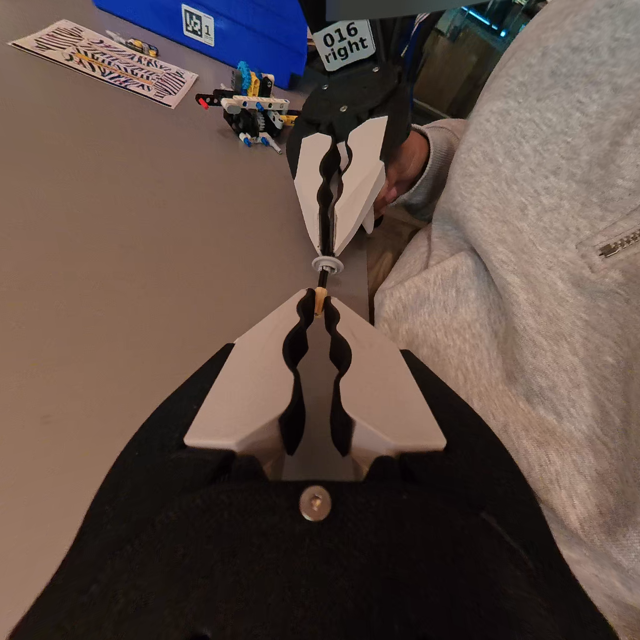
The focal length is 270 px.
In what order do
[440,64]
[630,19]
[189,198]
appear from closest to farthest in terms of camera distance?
[630,19] < [189,198] < [440,64]

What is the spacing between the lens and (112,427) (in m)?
0.13

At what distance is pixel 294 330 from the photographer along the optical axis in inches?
4.05

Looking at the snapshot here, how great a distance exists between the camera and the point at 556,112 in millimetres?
160

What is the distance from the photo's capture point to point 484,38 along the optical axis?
304.7 centimetres

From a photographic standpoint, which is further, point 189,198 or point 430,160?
point 430,160

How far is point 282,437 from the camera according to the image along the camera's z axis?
0.228 feet

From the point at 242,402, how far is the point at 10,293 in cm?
17.2

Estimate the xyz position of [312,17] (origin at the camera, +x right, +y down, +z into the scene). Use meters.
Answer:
(-0.005, -0.201, 0.178)

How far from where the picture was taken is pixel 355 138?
0.18 m

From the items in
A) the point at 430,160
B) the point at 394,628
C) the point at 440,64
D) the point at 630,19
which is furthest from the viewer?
the point at 440,64

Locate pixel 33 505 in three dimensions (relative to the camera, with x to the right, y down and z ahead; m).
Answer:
(-0.119, 0.077, 0.111)

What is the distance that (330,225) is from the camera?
177 mm

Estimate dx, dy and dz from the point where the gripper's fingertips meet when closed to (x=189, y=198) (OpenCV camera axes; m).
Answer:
(-0.115, -0.092, 0.084)

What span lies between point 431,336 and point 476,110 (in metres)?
0.17

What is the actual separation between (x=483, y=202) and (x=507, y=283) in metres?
0.06

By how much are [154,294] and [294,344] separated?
0.427 ft

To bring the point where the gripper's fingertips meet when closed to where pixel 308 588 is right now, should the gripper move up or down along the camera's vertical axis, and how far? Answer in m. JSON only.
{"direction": "down", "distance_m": 0.055}

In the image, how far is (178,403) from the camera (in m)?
0.07

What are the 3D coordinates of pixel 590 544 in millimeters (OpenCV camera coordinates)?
(123, 102, 122)

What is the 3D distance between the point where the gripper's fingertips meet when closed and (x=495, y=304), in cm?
12.3

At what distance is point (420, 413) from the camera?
0.235 ft

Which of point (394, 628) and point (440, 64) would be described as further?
point (440, 64)

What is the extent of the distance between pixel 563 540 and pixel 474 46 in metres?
4.70

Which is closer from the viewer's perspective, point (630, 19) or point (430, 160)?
point (630, 19)

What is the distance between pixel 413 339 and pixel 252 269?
0.14 m

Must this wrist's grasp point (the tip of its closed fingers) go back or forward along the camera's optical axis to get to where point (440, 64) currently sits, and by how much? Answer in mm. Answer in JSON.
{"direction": "forward", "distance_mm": 3016}
